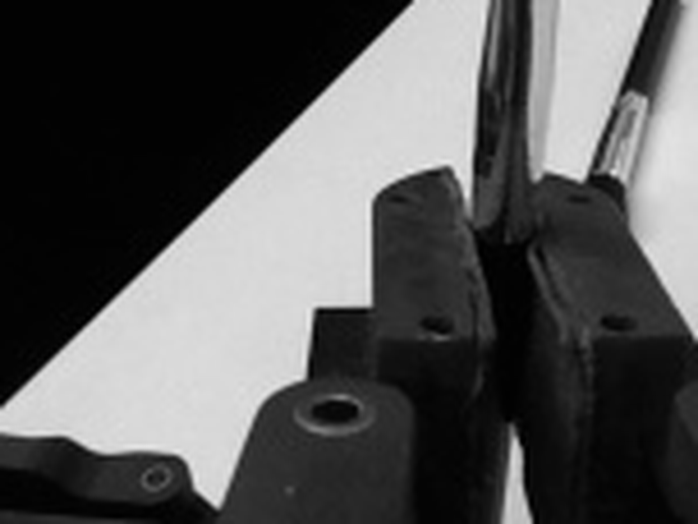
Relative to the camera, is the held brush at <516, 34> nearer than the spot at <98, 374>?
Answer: yes
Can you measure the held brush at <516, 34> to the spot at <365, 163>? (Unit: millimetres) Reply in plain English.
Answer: About 384 mm, straight-line.
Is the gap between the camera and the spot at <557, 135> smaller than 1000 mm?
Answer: yes
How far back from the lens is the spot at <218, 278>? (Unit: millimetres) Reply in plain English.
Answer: Roughly 478 mm from the viewpoint.
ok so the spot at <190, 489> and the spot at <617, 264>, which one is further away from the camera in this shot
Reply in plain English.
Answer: Probably the spot at <190, 489>.
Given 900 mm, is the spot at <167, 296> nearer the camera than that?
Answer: yes
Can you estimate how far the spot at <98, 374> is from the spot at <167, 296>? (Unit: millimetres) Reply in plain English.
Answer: I get 49 mm.
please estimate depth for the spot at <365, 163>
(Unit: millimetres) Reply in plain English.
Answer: That's 471 mm.
